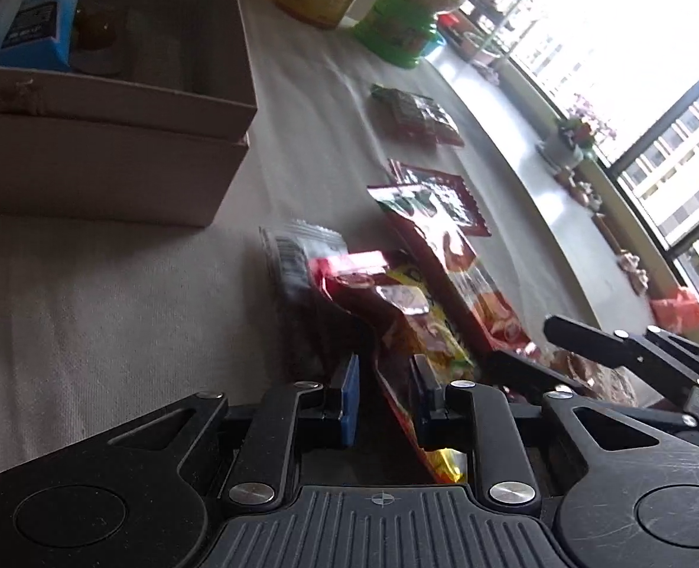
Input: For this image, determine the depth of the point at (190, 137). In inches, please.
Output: 5.7 inches
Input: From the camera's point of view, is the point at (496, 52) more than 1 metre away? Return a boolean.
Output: true
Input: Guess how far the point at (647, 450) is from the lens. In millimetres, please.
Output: 63 millimetres
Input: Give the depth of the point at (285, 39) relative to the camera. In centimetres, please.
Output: 34.0 centimetres
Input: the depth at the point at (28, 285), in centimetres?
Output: 13.0 centimetres
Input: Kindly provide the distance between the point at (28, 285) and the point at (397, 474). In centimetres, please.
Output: 16.1 centimetres
